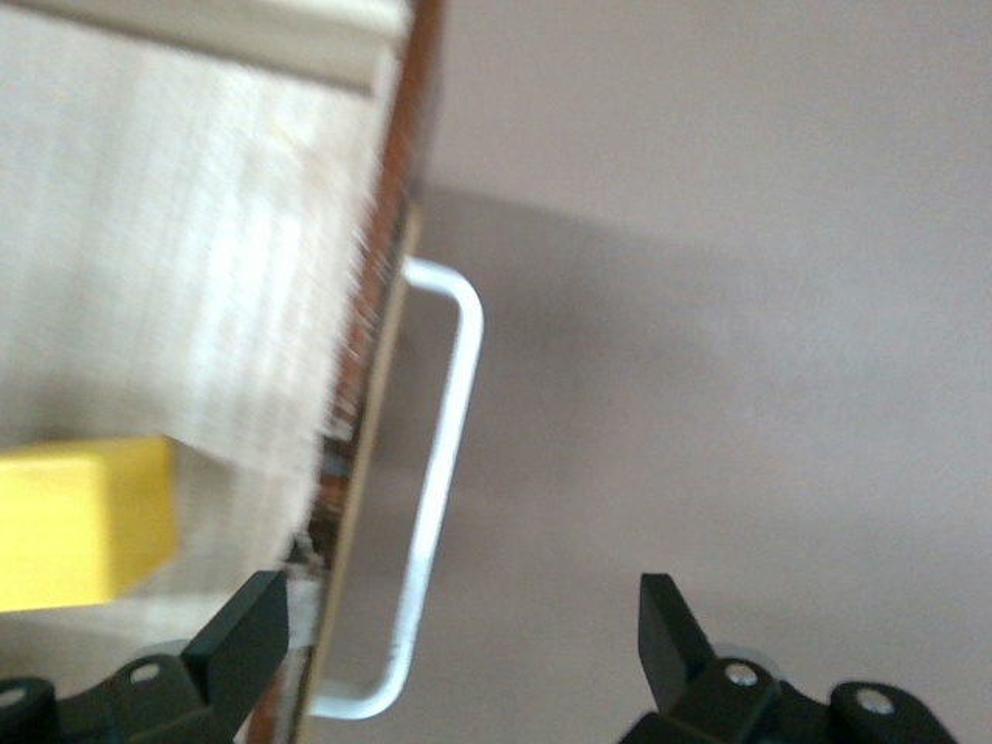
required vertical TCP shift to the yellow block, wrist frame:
Up 0.7 in.
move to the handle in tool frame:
Left 2.0 in; down 2.4 in; forward 2.1 in.
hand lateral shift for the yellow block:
Left 4.6 in.
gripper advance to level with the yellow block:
0.8 in.
